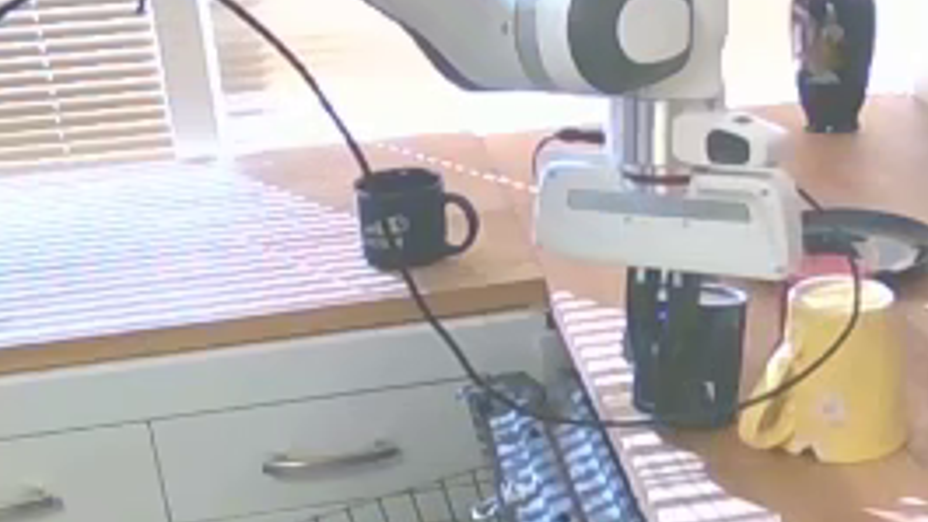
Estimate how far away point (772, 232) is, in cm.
94.3
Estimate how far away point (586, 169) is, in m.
1.00
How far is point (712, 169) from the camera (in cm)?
94.7
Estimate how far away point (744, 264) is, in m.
0.96
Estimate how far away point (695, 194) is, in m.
0.97
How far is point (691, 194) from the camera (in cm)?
97.0
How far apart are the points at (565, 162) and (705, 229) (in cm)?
11.8
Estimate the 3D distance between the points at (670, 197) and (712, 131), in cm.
6.6
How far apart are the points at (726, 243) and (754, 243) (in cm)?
2.1
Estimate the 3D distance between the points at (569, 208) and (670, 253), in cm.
8.6
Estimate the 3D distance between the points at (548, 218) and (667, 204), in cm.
9.6
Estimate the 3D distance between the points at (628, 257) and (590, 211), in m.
0.04
